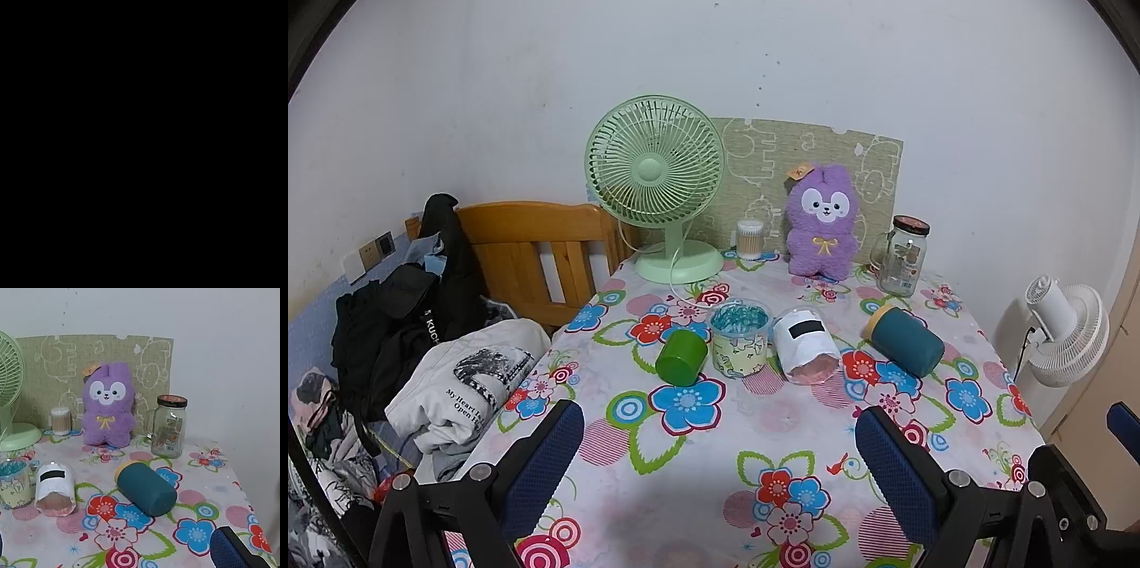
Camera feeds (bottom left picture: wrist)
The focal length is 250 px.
Operator: Could you estimate how far the teal cup at pixel column 146, row 489 is from the camera?
A. 23.8 cm B. 40.2 cm
Robot: B
Operator: Let me know the length of the teal cup at pixel column 146, row 489.
A. 11.9 cm B. 6.5 cm
Robot: A
Operator: How wide does the white cup at pixel column 56, row 490 measure?
A. 10.2 cm B. 6.4 cm
Robot: B
Operator: How much is the width of the teal cup at pixel column 146, row 489?
A. 13.2 cm B. 6.8 cm
Robot: B
Operator: How far does the white cup at pixel column 56, row 490 extend at its longest?
A. 9.0 cm B. 13.8 cm
Robot: A
Operator: Depth estimate for the white cup at pixel column 56, row 490, please.
A. 79.7 cm B. 17.8 cm C. 8.4 cm D. 37.6 cm
Robot: D
